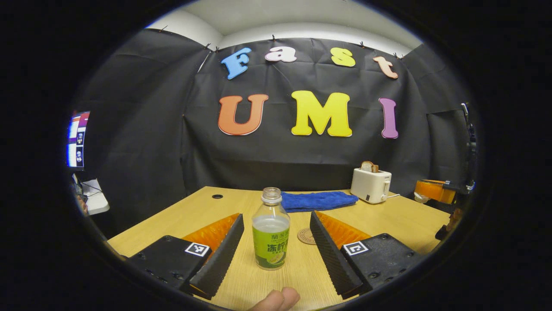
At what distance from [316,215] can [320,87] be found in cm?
78.5

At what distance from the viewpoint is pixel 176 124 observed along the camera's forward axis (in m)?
0.645

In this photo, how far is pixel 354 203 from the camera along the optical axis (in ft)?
1.704

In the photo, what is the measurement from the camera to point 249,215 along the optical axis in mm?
434

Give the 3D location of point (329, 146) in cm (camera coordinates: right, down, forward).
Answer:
(28.6, -7.3, 68.6)

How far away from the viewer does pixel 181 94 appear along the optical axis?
0.634 metres

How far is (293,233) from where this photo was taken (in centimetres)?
32.7

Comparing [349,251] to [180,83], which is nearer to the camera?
[349,251]

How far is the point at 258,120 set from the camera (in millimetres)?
712

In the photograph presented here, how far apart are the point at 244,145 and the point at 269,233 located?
1.981ft

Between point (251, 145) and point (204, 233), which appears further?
point (251, 145)

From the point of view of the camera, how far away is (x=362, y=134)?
668 millimetres

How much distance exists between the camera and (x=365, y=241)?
66mm

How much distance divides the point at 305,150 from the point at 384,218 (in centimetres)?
52.0

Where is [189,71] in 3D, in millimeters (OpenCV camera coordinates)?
(-598, -678, 627)

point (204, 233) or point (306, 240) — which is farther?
point (306, 240)

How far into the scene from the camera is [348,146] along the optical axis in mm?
681

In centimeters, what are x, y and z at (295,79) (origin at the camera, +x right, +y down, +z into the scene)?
(11.5, -52.6, 68.0)

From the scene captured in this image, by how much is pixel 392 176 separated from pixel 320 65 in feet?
3.077

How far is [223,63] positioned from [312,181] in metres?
1.089

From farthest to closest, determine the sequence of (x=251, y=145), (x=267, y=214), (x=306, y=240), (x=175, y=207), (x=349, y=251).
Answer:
(x=251, y=145), (x=175, y=207), (x=306, y=240), (x=267, y=214), (x=349, y=251)

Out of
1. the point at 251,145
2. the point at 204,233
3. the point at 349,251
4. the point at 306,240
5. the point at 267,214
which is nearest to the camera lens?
the point at 349,251

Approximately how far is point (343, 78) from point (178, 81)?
1048 millimetres
